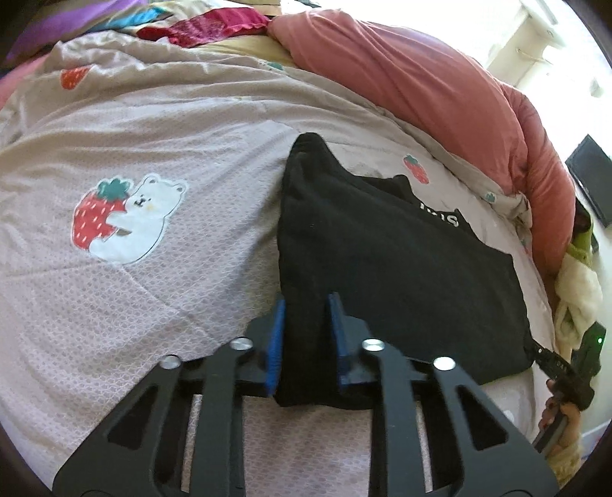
Question: Could you tell me how far apart point (292, 93) and point (415, 231) really are, in mm?
Answer: approx. 258 mm

Question: What depth does the camera see point (210, 254) at, in mm?
Answer: approx. 143 mm

Question: Quick one: point (305, 60) nearer the lens than point (292, 93)?
Answer: no

Question: In this photo, does point (433, 129) lie less than 1000 mm from the point the shot was taken from?
Answer: yes

Question: Distance between point (305, 197) and point (210, 254) please
I need it in mm.
Answer: approx. 76 mm

Question: What depth would a depth sensor at the camera report for point (305, 197), in mm?
Answer: approx. 167 mm

Question: Let me check the distance from point (452, 161) to point (433, 129). I need it in mm.
Answer: approx. 82 mm

